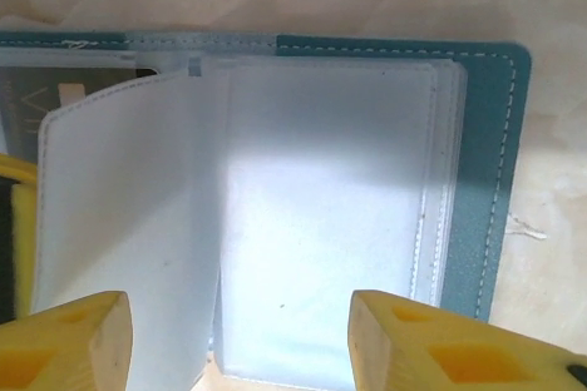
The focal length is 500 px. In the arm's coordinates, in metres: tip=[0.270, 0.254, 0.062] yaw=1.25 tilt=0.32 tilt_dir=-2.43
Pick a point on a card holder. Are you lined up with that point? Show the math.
Card holder: at (488, 199)
Where the gripper would land: (287, 202)
Offset right in the picture ~ 0.053 m
Offset up in the picture ~ 0.006 m
Picture right, in the arm's axes = (cos(yaw), sin(yaw)) = (cos(1.25), sin(1.25)) = (0.315, 0.949)
Picture up, in the arm's axes = (-sin(yaw), cos(yaw)) = (-0.949, 0.315)
Move = offset right * picture right + offset up * picture up = 0.053 * (0.315, 0.949) + 0.006 * (-0.949, 0.315) = (0.011, 0.052) m
Target = tip + move = (0.270, 0.254) + (0.011, 0.052) = (0.281, 0.306) m
Distance to move = sqrt(0.011**2 + 0.052**2) = 0.053 m
Lined up (within 0.02 m)? 0.053 >= 0.02, so no
